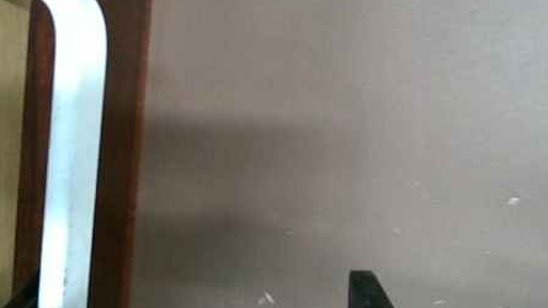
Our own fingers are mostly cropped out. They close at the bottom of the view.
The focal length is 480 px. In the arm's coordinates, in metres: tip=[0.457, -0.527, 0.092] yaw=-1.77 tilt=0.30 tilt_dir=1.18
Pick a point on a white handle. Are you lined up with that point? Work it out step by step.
White handle: pixel (73, 170)
Going straight down, the gripper lands at: (273, 223)
Offset right in the image ≈ -0.015 m
Offset up in the image ≈ 0.050 m
Image right, in the arm's axes = (cos(yaw), sin(yaw)) = (cos(-1.77), sin(-1.77)) = (-0.198, -0.980)
Image up, in the arm's axes = (-sin(yaw), cos(yaw)) = (0.980, -0.198)
Move = offset right × image right + offset up × image up = -0.015 × (-0.198, -0.980) + 0.050 × (0.980, -0.198) = (0.052, 0.005) m
Target = tip + move = (0.457, -0.527) + (0.052, 0.005) = (0.509, -0.522) m
Distance to move = √(0.052² + 0.005²) = 0.052 m
Lined up (within 0.02 m)? 0.052 ≥ 0.02, so no
